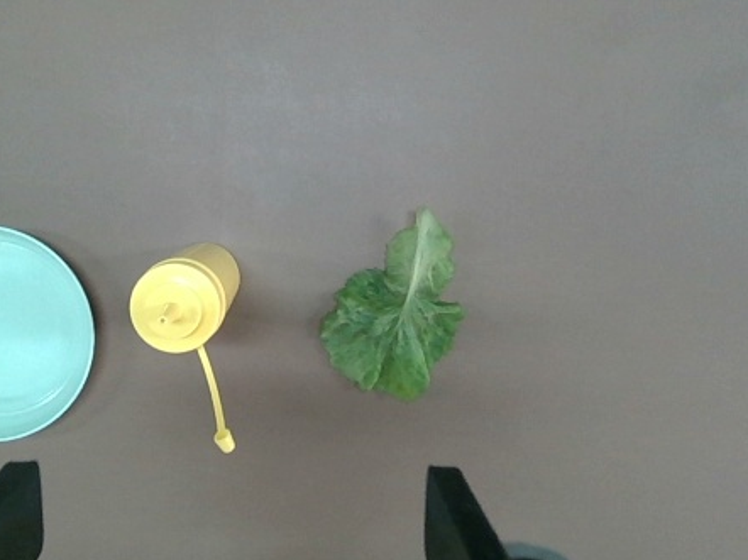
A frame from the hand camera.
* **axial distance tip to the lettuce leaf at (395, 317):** 0.413 m.
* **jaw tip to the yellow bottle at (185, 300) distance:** 0.278 m.
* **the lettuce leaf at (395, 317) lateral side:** Right.
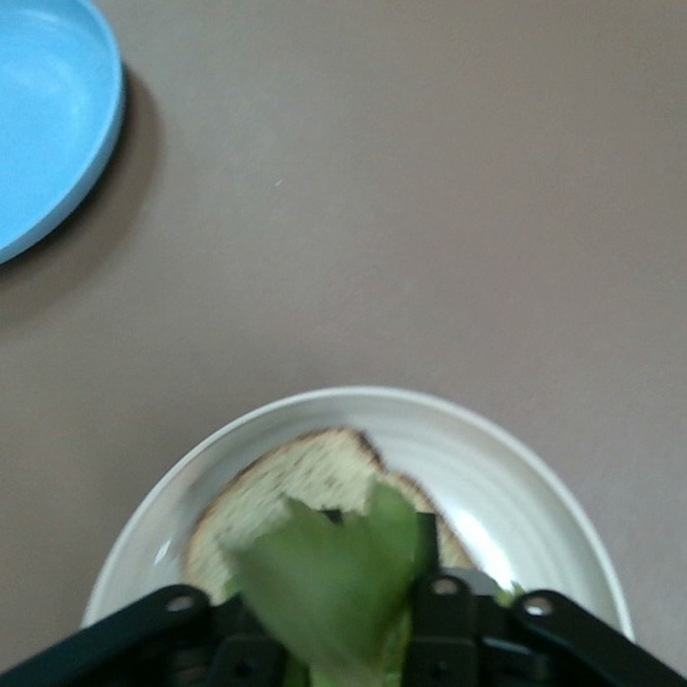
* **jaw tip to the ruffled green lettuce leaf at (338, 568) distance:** 0.054 m.
